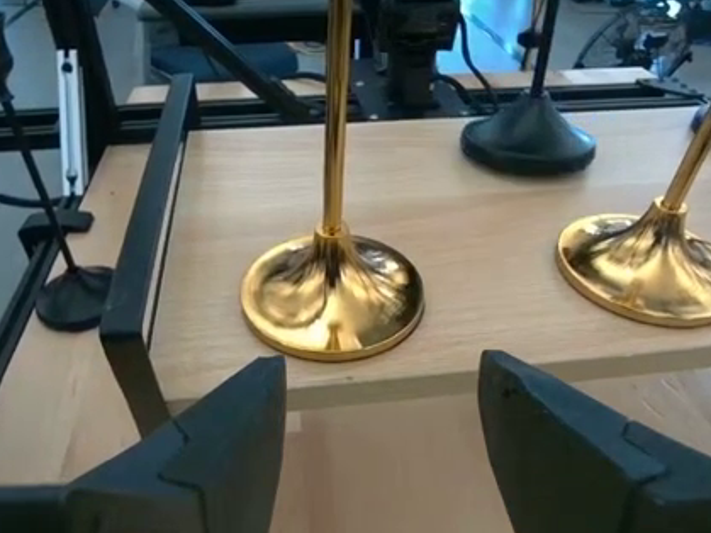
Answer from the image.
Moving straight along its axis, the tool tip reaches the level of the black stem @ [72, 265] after 30.5 cm.
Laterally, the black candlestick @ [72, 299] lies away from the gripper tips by 21.5 cm left.
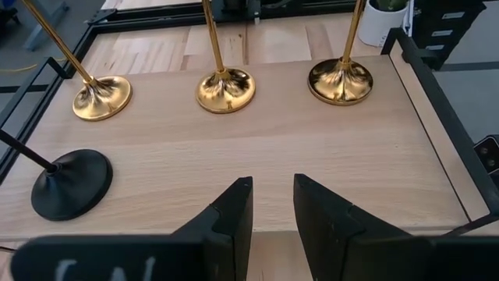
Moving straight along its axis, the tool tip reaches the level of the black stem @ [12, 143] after 7.3 cm.
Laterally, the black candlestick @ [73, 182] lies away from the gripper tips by 16.6 cm left.
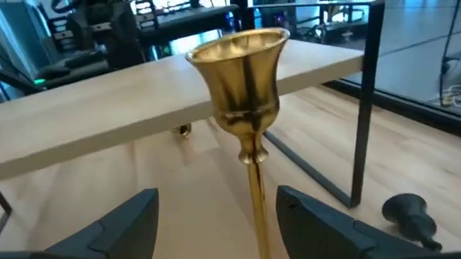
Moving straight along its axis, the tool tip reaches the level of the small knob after 9.7 cm.
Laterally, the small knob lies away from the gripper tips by 16.6 cm right.
